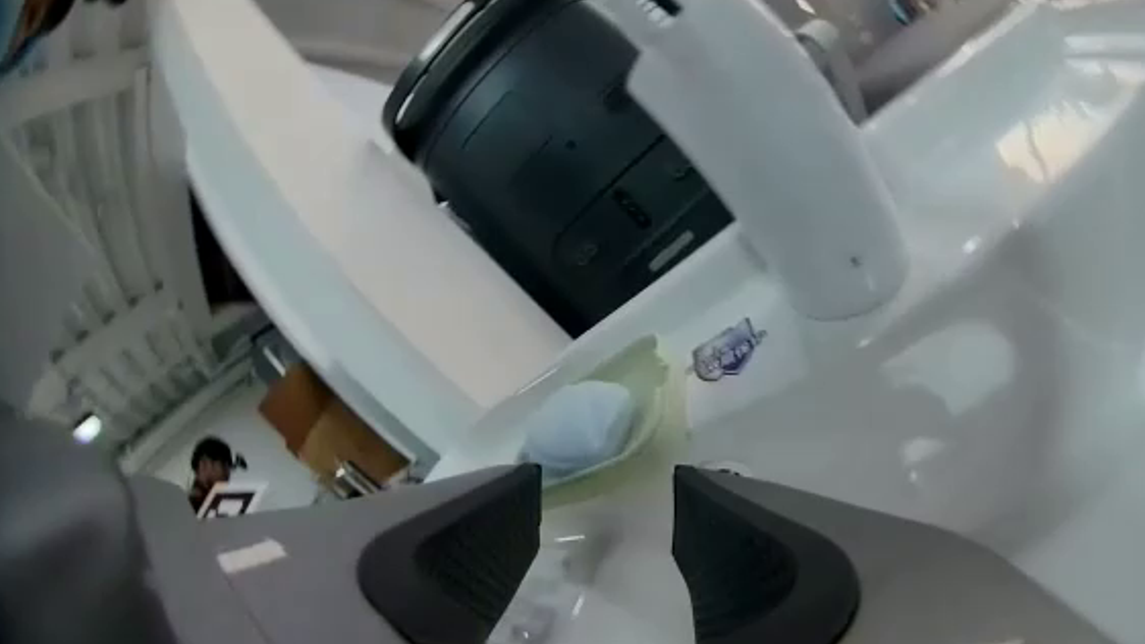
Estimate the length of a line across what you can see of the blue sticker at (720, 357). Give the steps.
Real size ≈ 3.8 cm
Edges: (695, 373), (765, 331)
Size in pixels = √((765 − 695)² + (373 − 331)²) = 82 px
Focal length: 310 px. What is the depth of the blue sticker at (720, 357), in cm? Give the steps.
Distance = focal length × real size ÷ size in pixels = 310 × 3.8 ÷ 82 = 14.4 cm
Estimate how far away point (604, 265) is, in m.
0.556
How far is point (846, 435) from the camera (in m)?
0.093
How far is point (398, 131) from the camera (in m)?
0.473
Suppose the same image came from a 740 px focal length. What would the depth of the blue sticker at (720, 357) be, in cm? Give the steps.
Distance = focal length × real size ÷ size in pixels = 740 × 3.8 ÷ 82 = 34.3 cm
